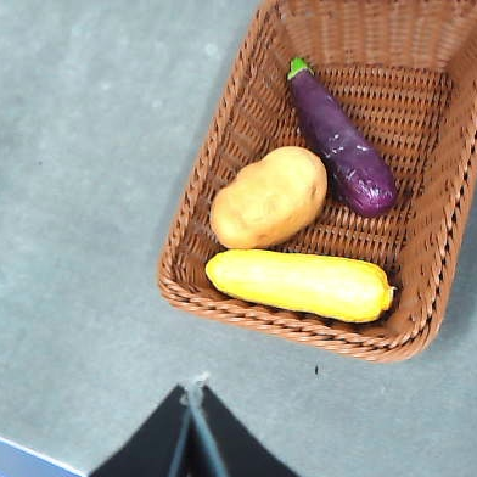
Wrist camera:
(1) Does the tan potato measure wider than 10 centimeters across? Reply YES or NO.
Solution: NO.
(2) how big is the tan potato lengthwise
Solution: 9.1 centimeters.
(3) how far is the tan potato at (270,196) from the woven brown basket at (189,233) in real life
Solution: 6.5 centimeters.
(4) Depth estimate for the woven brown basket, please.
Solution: 40.3 centimeters.
